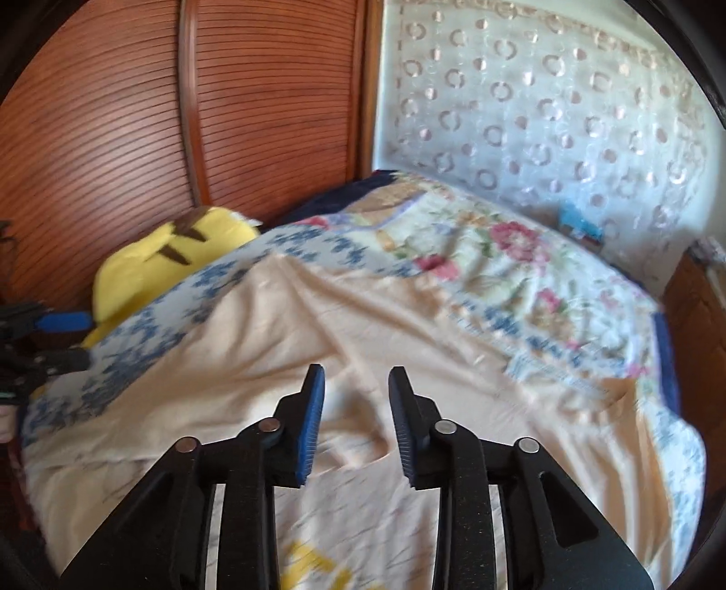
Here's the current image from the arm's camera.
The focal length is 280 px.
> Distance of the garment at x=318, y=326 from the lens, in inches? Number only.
8.7
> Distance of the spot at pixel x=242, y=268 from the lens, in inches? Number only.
11.3
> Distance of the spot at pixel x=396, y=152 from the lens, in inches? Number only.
74.4
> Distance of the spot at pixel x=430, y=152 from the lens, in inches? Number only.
68.2
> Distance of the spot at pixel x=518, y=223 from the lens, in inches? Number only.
38.7
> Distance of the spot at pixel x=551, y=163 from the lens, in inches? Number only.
49.0
